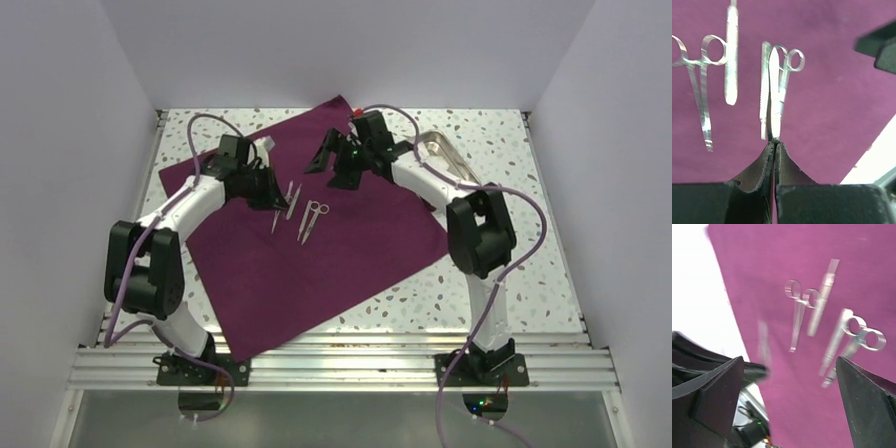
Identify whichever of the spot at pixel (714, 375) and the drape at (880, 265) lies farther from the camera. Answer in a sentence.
Measured from the camera, the farther of the spot at pixel (714, 375) and the drape at (880, 265) is the drape at (880, 265).
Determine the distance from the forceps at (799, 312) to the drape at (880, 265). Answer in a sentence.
distance from the forceps at (799, 312) to the drape at (880, 265) is roughly 5.6 in
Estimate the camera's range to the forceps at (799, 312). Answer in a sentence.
The forceps at (799, 312) have a depth from the camera of 11.8 in.
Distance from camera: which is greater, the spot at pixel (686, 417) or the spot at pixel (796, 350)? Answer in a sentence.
Comparing the spot at pixel (796, 350) and the spot at pixel (686, 417), the more distant object is the spot at pixel (796, 350).
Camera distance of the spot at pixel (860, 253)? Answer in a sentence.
Measured from the camera, the spot at pixel (860, 253) is 7.6 in away.
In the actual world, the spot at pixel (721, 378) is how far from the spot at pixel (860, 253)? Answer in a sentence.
As the crow flies, the spot at pixel (721, 378) to the spot at pixel (860, 253) is 7.4 in.
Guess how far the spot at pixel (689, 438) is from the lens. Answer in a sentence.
The spot at pixel (689, 438) is at a depth of 2.8 in.
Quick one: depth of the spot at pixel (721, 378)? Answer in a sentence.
The spot at pixel (721, 378) has a depth from the camera of 4.0 in.
